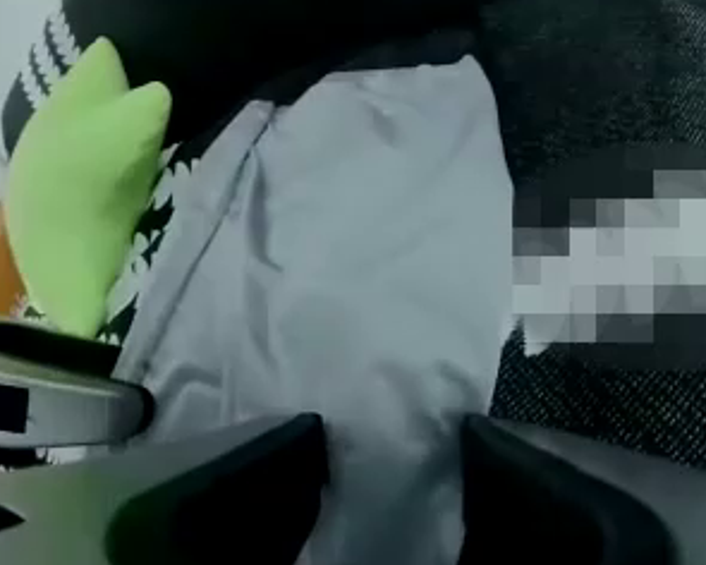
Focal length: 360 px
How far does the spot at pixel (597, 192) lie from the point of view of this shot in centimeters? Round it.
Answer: Roughly 12 cm.
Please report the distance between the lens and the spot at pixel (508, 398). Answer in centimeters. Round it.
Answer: I'd say 11 cm.
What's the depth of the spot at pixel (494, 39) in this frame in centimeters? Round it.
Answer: The camera is 21 cm from the spot at pixel (494, 39).
